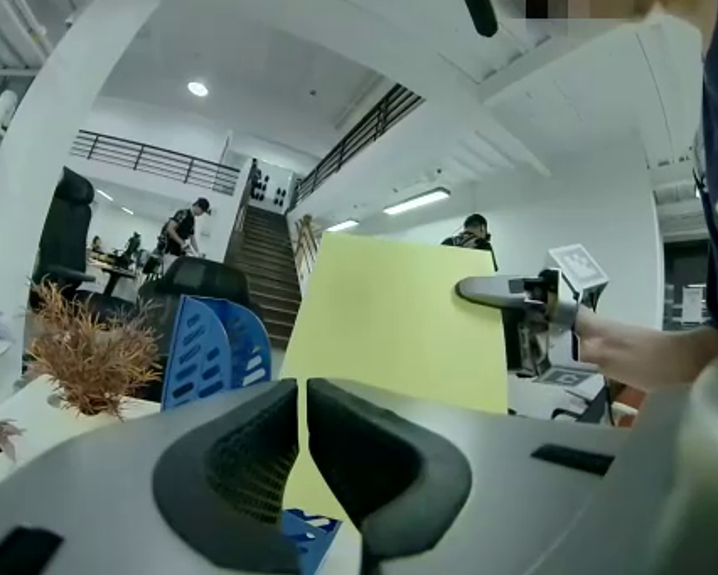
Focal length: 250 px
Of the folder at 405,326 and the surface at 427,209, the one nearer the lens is the folder at 405,326.
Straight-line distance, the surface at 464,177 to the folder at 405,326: 3.34 m.
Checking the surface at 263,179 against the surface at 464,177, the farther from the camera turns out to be the surface at 263,179.
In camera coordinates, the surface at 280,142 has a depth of 5.98 m.
